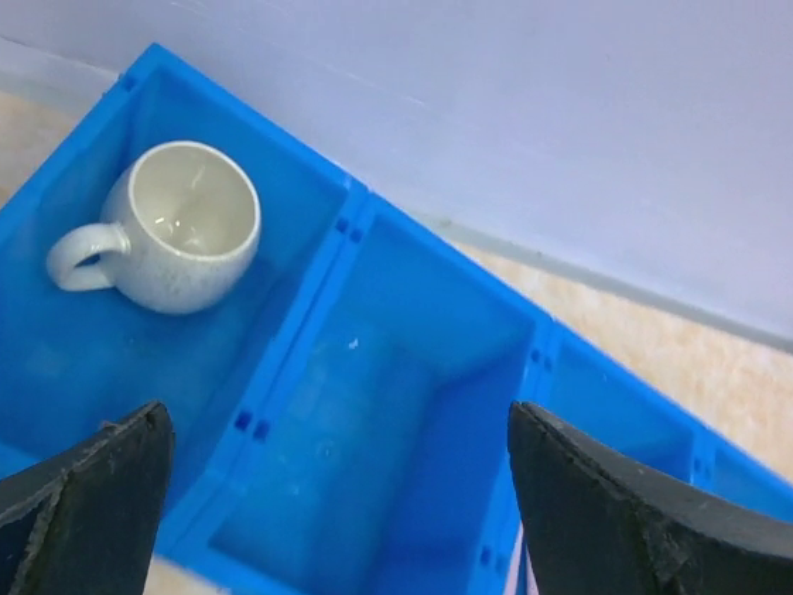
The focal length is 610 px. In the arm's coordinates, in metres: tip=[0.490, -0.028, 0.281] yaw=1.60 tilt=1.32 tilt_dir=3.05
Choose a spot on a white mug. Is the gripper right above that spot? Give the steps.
White mug: at (180, 226)
Where the gripper would land: (188, 513)
Error right in the picture ≈ -0.013 m
Error up in the picture ≈ 0.192 m
Picture right, in the arm's axes = (cos(yaw), sin(yaw)) = (cos(1.60), sin(1.60)) = (-0.029, 1.000)
Picture up, in the arm's axes = (-sin(yaw), cos(yaw)) = (-1.000, -0.029)
Move = error right × picture right + error up × picture up = -0.013 × (-0.029, 1.000) + 0.192 × (-1.000, -0.029) = (-0.192, -0.019) m
Goal = tip + move = (0.490, -0.028) + (-0.192, -0.019) = (0.298, -0.047) m
Distance to move = √((-0.192)² + (-0.019)²) = 0.193 m
Lined up (within 0.02 m)? 0.193 ≥ 0.02, so no
